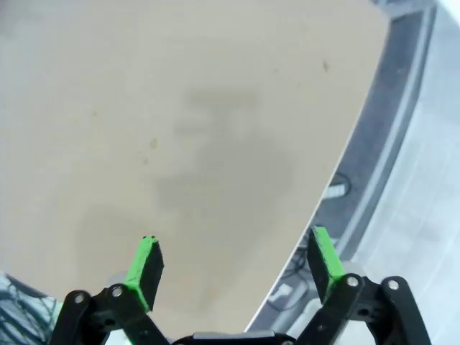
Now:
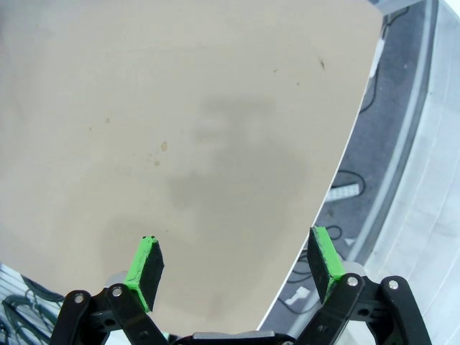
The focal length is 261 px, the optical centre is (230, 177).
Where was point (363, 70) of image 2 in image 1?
[367, 73]
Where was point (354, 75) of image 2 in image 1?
[355, 78]
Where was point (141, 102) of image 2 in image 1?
[132, 95]
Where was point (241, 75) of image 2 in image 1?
[239, 71]
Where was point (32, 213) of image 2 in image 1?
[14, 208]
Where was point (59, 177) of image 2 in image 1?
[42, 172]
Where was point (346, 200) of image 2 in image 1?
[330, 201]
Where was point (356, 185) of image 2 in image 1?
[342, 186]
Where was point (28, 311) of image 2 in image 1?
[11, 306]
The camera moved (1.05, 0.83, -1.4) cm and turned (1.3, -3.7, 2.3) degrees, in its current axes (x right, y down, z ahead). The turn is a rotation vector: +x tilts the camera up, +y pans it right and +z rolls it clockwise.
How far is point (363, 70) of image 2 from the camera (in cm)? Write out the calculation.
Match in image 1: (367, 73)
Lens distortion: too large to triangulate
Estimated depth ≈ 31.2 cm
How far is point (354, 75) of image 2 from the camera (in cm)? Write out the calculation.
Match in image 1: (355, 78)
Lens distortion: too large to triangulate
Estimated depth ≈ 31.2 cm
